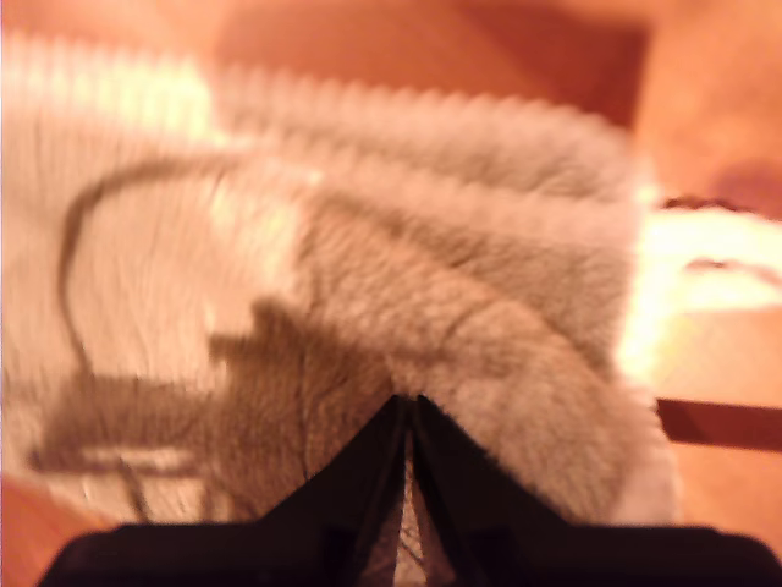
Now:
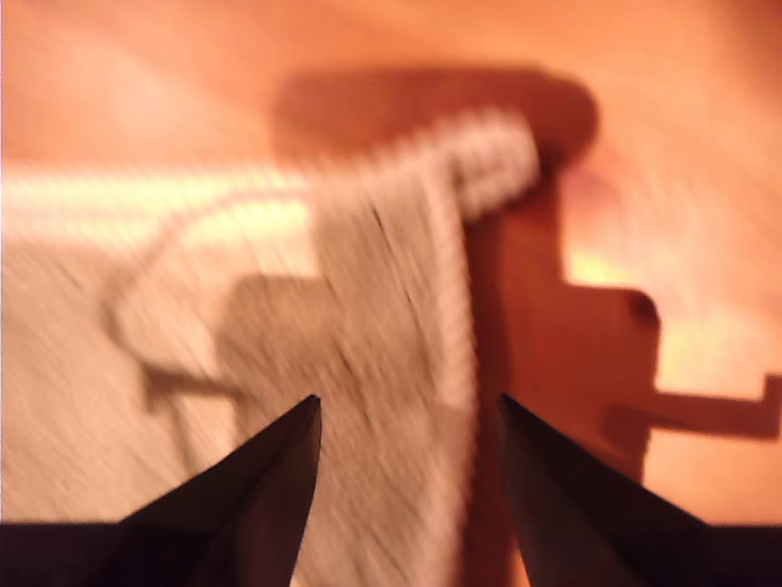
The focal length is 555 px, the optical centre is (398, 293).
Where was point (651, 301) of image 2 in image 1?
out of view
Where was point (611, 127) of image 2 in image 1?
out of view
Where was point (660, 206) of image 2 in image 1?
out of view
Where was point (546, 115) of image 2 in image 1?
out of view
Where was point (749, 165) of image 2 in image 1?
out of view
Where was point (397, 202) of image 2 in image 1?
[584, 161]
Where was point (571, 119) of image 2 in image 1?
out of view
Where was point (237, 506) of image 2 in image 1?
on the gripper
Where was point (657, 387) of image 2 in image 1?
out of view
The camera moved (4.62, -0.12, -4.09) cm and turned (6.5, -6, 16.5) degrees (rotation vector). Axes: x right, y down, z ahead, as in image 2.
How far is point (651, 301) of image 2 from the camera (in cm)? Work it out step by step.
Same point in image 1: out of view, so can't triangulate
Depth by eye ≈ 14.9 cm
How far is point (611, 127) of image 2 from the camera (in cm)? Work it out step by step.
Same point in image 1: out of view, so can't triangulate
Depth by eye ≈ 14.6 cm
